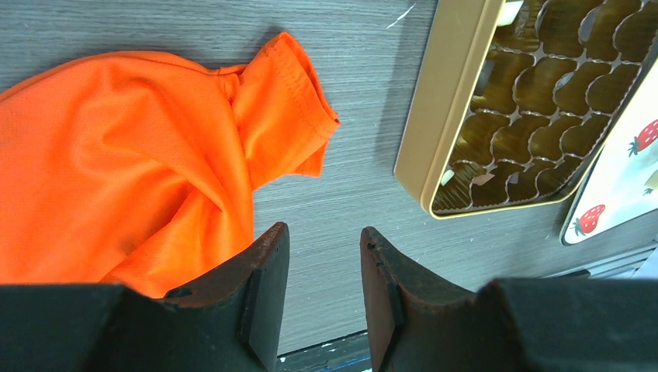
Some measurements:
is the orange cloth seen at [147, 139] on the gripper's right side
Reply YES or NO.
NO
From the fingertips, how far forward (along the gripper axis) is the orange cloth? In cm, please.
~6.1 cm
